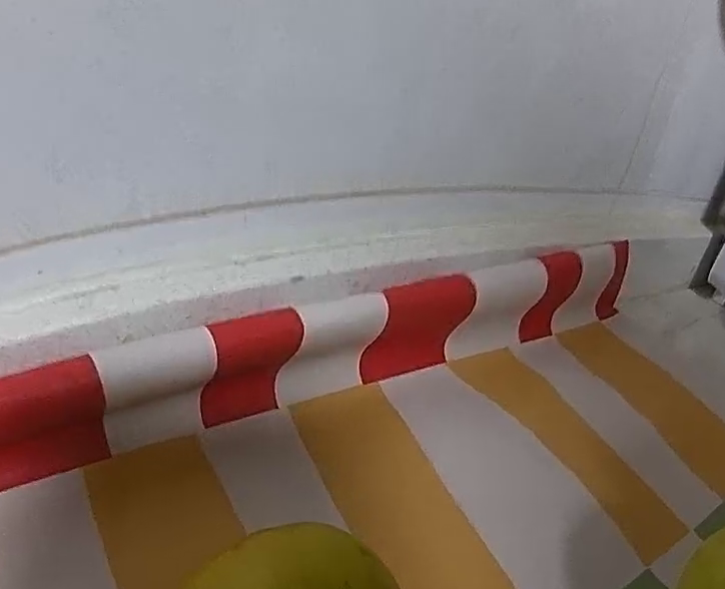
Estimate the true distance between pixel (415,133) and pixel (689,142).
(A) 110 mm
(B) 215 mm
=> B
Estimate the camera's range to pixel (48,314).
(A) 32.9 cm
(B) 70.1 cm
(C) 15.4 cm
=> C
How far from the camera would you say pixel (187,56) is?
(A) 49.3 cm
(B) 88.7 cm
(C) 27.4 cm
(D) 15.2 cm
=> D
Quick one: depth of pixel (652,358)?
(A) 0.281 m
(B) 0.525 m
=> A
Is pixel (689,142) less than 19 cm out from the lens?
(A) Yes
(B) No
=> B
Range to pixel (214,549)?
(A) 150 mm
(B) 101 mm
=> A
